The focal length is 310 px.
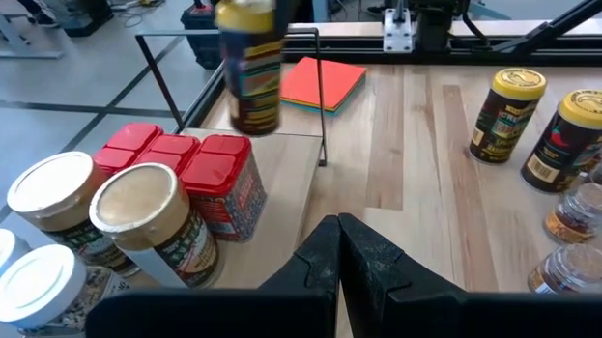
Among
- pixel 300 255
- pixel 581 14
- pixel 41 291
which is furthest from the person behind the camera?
pixel 581 14

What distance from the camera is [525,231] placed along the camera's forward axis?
1.061ft

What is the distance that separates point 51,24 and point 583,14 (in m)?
4.34

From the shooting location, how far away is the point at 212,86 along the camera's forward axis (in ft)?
1.83

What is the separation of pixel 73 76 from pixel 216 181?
9.888 ft

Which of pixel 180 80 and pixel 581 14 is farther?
pixel 180 80

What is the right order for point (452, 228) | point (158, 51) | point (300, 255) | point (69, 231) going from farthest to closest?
point (158, 51) > point (452, 228) > point (69, 231) > point (300, 255)

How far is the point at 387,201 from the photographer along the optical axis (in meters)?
0.37

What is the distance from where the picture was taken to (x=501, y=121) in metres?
0.35

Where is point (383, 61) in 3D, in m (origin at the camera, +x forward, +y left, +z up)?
(0.576, -0.152, 0.199)

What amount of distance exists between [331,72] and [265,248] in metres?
0.36

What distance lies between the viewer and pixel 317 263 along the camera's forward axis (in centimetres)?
6.8

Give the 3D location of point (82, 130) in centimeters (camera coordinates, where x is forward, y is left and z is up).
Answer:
(200.7, 139.7, 24.4)

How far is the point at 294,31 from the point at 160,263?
1.394 ft

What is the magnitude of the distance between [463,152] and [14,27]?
4.05 m

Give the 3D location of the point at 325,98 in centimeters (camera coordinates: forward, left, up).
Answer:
(49.9, -3.8, 11.3)

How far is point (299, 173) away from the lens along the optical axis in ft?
1.17

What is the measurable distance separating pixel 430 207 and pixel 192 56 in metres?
2.54

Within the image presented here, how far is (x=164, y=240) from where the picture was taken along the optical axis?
8.23 inches

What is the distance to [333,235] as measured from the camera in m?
0.08

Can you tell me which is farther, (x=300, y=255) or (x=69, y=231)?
(x=69, y=231)

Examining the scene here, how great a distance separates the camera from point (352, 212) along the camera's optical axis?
14.36 inches
